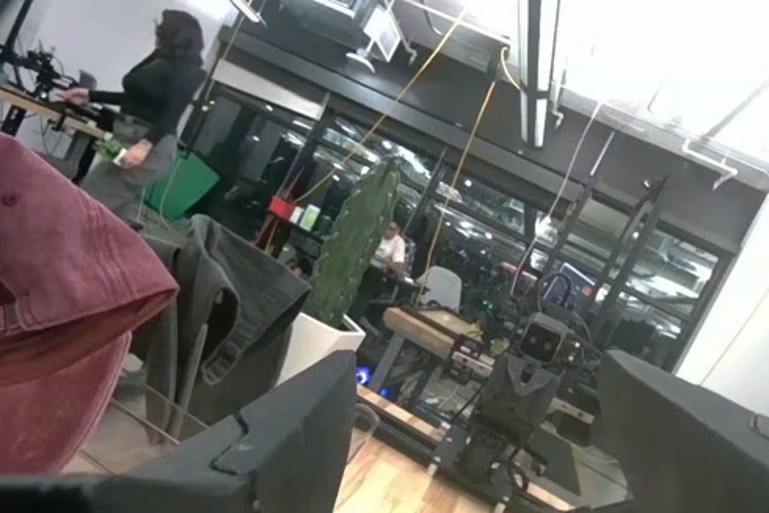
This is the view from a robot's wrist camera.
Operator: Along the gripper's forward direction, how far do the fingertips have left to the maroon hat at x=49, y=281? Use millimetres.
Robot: 199
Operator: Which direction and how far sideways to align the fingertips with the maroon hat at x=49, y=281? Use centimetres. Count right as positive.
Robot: -25.1
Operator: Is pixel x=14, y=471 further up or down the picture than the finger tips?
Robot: down
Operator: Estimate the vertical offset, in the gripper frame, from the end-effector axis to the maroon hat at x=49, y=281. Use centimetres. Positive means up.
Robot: -4.8
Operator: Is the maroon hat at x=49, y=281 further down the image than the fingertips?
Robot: no
